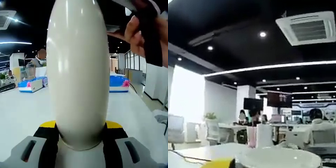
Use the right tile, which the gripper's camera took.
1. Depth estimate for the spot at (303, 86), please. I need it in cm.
Roughly 520.8 centimeters from the viewpoint.
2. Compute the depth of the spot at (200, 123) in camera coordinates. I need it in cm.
Around 436.4 centimeters.
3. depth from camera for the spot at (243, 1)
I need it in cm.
The depth is 238.0 centimeters.
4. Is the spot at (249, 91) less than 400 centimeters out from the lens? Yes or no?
No.
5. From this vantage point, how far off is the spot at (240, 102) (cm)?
Estimated at 614.9 centimeters.
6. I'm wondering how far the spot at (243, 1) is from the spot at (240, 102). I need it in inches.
They're about 173.7 inches apart.
